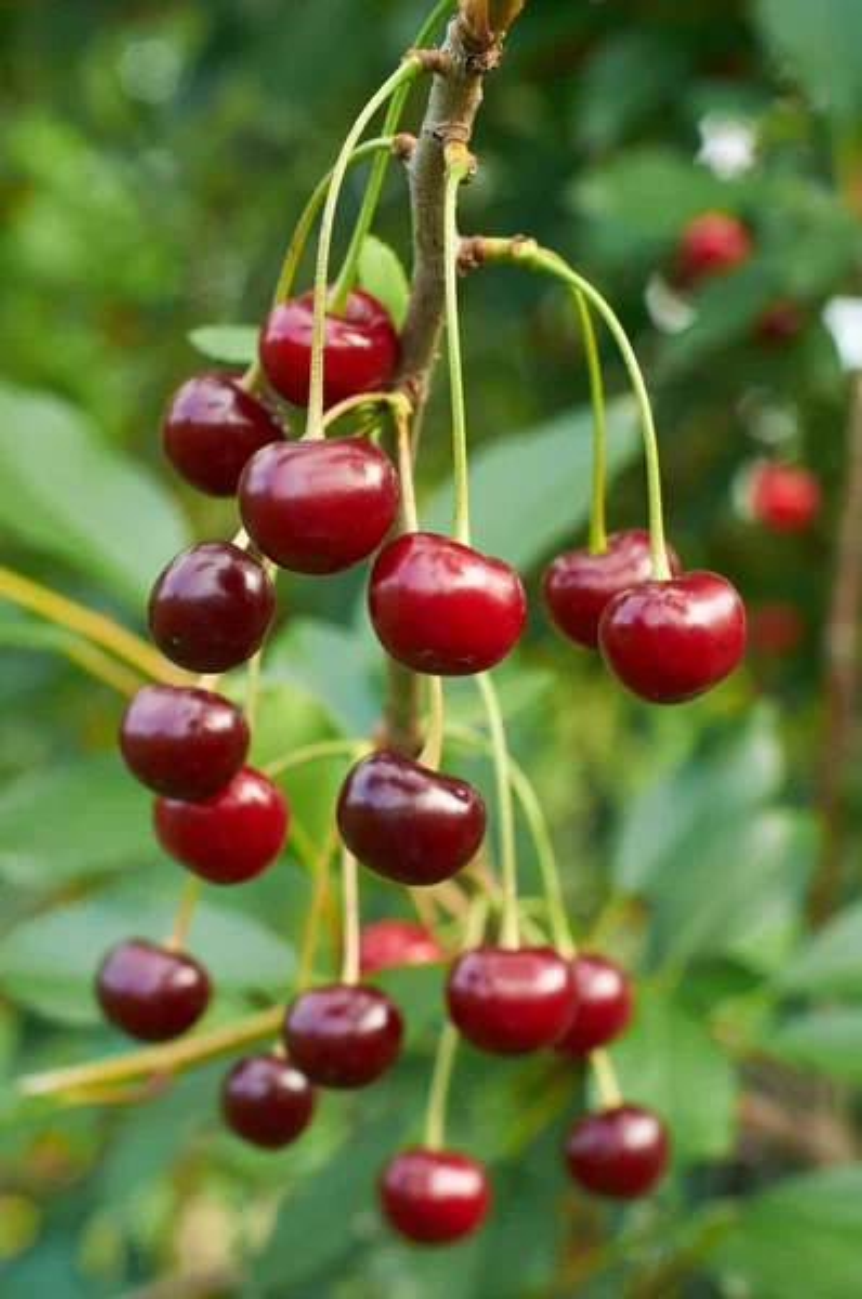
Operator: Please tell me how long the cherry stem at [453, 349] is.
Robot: 4.9 cm or so.
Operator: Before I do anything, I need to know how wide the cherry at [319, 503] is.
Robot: I'd say 1.9 cm.
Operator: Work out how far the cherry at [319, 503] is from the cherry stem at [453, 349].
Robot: Close to 2.5 cm.
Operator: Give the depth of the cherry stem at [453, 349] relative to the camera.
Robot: I'd say 26.9 cm.
